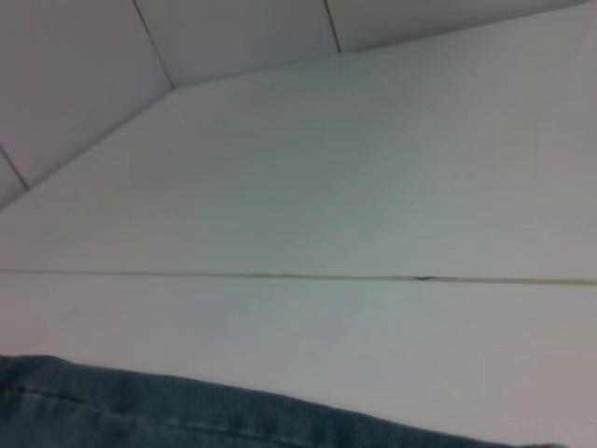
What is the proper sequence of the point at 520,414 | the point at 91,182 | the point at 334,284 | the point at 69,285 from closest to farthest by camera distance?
the point at 520,414, the point at 334,284, the point at 69,285, the point at 91,182

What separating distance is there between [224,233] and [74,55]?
0.586 m

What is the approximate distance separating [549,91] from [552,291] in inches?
11.49

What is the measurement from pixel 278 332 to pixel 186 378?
6.5cm

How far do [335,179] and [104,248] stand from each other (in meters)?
0.254

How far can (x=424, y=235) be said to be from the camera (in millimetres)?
408

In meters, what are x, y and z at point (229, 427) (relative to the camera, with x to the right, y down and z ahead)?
(-0.041, 0.110, 0.309)

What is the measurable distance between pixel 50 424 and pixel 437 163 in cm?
35.8

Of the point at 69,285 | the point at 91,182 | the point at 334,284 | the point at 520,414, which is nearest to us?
the point at 520,414

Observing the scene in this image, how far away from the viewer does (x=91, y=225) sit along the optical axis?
0.664m

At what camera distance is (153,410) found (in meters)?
0.343

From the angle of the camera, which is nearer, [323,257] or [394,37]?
[323,257]

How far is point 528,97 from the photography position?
54.8 cm

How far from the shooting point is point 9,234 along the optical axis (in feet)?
2.421

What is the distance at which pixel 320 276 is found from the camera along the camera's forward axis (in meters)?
0.407

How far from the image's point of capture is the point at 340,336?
0.346m

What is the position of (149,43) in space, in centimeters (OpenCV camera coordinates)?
(-29.1, -34.1, 106.8)

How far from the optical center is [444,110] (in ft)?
1.935

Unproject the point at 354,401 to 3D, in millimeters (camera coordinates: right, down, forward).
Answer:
(26, 93, 299)

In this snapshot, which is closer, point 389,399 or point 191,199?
point 389,399

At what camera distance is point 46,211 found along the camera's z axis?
767 mm

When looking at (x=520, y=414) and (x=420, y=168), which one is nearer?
(x=520, y=414)

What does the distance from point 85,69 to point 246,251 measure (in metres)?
0.644
